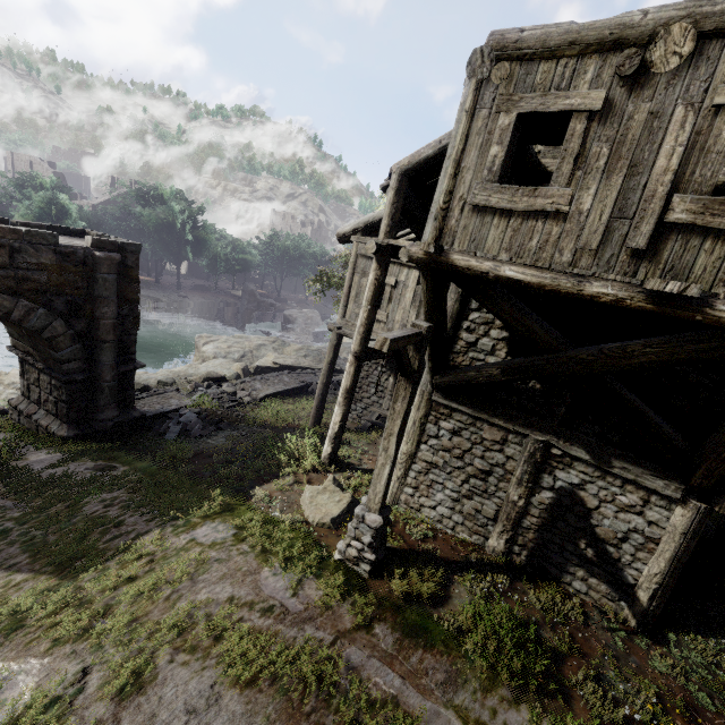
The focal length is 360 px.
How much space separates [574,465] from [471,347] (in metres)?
2.95

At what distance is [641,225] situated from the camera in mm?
4258

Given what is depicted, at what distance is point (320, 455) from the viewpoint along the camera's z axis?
1112cm

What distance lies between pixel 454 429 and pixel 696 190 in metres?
5.53

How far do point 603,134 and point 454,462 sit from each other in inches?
248

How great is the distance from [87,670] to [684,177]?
916 centimetres

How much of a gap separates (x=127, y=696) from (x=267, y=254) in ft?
215

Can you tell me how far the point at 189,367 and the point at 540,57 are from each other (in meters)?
20.7

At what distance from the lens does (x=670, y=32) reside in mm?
4008

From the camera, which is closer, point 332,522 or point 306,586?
point 306,586

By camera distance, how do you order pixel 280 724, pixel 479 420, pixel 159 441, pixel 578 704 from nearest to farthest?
pixel 280 724 < pixel 578 704 < pixel 479 420 < pixel 159 441

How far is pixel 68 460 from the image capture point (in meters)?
9.03

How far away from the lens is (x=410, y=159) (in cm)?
805

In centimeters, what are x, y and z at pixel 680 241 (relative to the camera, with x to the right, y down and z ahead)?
(364, -138, 416)

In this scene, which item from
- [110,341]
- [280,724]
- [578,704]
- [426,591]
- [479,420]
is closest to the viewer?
[280,724]

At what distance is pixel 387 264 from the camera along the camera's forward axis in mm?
8859

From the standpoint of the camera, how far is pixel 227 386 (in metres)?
18.3

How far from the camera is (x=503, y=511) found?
7547mm

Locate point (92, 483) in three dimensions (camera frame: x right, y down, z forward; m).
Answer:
(-6.06, 2.71, 8.13)

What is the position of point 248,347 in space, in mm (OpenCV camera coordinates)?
(-8269, -1111, 26328)

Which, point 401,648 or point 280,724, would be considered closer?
point 280,724

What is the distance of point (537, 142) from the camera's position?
22.4 feet

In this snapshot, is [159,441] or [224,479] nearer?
[224,479]
